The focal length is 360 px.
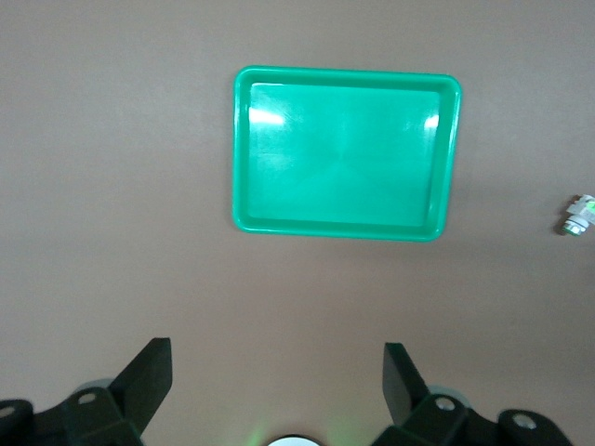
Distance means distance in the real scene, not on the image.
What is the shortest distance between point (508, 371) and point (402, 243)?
32.0cm

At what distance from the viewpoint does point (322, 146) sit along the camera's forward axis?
0.572m

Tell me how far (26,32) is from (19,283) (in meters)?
0.413

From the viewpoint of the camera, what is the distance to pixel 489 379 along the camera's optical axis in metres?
0.659

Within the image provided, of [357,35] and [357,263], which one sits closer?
[357,35]

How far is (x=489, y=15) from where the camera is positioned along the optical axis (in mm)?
527

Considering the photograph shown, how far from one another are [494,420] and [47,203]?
0.893 meters

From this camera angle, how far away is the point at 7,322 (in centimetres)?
65.0

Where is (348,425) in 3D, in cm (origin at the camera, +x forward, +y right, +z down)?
(68.6, 9.1, 38.0)

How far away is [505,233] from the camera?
0.599m

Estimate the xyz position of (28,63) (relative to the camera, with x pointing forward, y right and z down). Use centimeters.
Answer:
(55.2, -42.0, -25.2)

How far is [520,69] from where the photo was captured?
0.542 m

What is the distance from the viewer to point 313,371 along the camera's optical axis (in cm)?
66.1

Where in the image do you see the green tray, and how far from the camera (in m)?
(346, 153), 0.573 m

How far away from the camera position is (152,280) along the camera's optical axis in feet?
2.058

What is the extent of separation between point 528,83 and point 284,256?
468mm

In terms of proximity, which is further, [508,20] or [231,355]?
[231,355]
